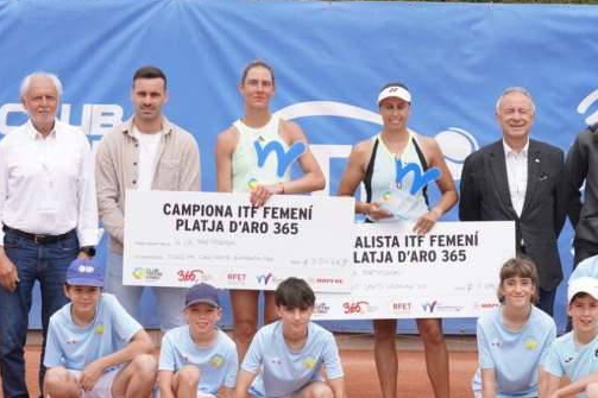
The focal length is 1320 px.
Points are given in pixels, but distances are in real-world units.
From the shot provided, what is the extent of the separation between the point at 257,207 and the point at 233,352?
1.07 metres

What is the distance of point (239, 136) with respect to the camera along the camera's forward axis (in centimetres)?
767

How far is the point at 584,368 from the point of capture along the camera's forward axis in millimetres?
6577

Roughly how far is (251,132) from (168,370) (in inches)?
66.2

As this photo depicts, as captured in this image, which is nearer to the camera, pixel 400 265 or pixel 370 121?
pixel 400 265

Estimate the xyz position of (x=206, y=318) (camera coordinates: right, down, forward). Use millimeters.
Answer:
(-465, 602, 6644)

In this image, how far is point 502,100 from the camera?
7634 mm

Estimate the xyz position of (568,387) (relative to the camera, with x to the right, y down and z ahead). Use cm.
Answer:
(130, 91, 634)

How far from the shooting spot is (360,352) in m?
10.6

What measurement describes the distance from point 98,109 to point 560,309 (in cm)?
390

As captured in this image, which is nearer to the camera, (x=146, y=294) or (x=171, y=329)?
(x=171, y=329)

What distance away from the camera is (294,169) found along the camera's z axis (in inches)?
386

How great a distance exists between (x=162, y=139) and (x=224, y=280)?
90cm

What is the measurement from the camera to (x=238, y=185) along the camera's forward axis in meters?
7.73

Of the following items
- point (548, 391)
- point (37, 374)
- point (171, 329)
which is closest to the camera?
point (548, 391)

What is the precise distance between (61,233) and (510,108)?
264 centimetres

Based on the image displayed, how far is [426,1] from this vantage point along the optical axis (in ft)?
33.9

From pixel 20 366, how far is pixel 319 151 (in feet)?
11.5

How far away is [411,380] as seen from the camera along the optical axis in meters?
9.51

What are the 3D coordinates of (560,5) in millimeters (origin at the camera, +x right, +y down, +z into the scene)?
(2040, -1512, 10298)

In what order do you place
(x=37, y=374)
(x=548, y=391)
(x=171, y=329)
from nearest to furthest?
(x=548, y=391) < (x=171, y=329) < (x=37, y=374)

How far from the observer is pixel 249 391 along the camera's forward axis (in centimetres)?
679

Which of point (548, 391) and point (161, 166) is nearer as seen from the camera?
point (548, 391)
